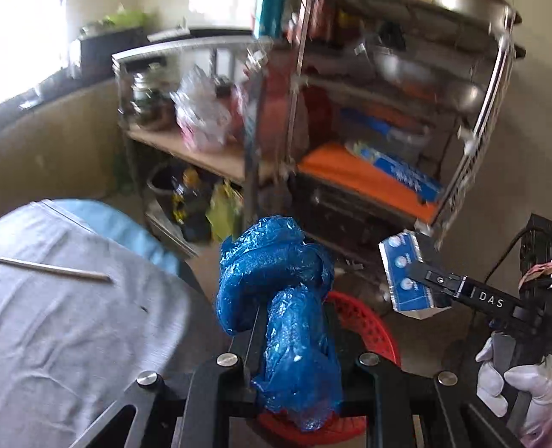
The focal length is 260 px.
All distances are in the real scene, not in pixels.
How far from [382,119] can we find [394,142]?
6.3cm

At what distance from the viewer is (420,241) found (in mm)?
237

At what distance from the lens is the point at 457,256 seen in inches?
30.19

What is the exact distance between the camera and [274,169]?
0.552m

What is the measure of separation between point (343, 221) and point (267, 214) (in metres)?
0.211

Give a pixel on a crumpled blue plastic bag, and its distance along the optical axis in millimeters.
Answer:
(277,279), 113 millimeters

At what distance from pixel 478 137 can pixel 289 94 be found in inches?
13.02

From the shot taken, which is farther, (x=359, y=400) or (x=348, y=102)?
(x=348, y=102)

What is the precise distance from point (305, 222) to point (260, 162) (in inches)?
7.81

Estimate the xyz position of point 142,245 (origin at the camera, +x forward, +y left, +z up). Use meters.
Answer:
(0.369, 0.208, -0.031)

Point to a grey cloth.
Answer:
(39, 334)

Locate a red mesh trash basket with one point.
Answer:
(366, 321)

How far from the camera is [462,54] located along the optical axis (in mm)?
470

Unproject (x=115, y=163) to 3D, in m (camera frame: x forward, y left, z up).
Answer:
(1.360, 0.990, 0.384)

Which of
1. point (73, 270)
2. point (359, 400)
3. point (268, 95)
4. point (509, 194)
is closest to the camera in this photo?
point (359, 400)

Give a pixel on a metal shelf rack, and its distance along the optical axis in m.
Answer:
(379, 122), 0.557 m

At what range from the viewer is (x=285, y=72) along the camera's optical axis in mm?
440

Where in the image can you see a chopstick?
[39, 266]

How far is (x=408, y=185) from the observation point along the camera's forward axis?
49.5cm

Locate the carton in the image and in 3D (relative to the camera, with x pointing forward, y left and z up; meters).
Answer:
(401, 276), at (0.233, -0.124, -0.051)

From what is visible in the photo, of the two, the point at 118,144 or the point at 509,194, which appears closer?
the point at 509,194

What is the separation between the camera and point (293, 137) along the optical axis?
497mm

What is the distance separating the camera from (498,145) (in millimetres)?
525
